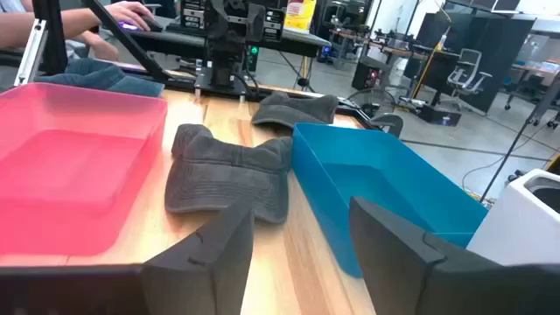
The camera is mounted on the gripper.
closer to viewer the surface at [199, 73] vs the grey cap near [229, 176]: The grey cap near [229, 176]
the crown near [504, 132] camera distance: Not in the image
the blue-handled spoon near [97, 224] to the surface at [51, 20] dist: Blue-handled spoon not found
